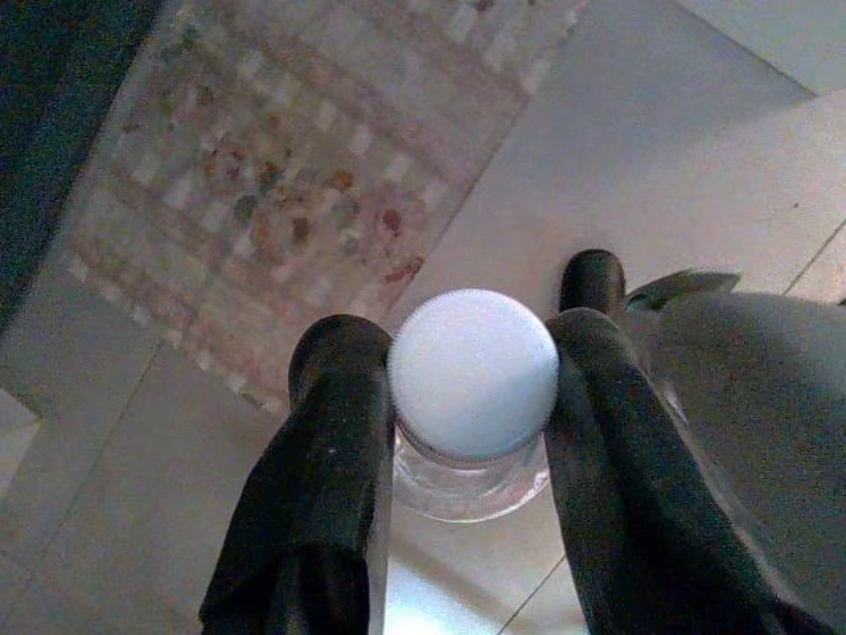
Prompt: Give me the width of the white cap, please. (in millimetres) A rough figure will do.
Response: About 26 mm.

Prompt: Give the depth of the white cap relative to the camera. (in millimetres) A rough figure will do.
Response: Looks like 83 mm.

